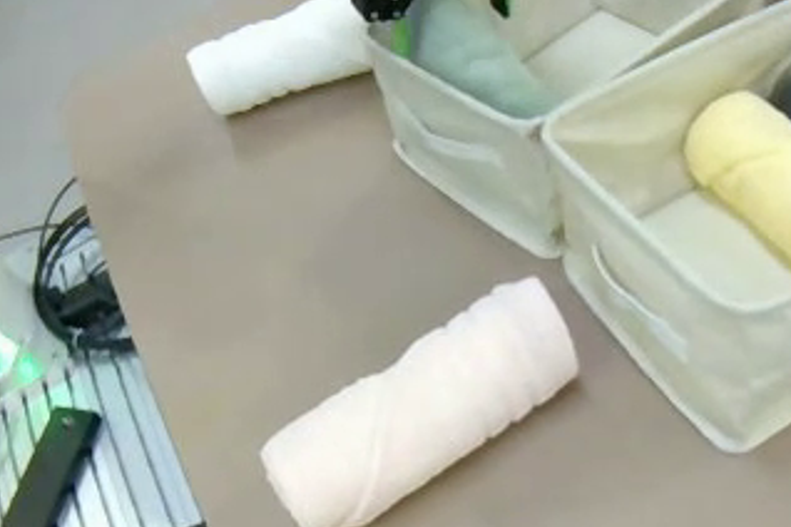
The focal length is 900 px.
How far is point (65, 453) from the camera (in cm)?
86.9
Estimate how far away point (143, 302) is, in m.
0.771
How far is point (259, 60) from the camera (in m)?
0.834
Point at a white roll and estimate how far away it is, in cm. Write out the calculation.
Position in the image: (356, 453)
Edges: (283, 504), (560, 319)
Size in pixels = sqrt((560 - 283)**2 + (504 - 319)**2) = 333 px
Real size ~ 21.4 cm
Distance = focal length * real size / size in pixels = 900 * 21.4 / 333 = 57.8 cm
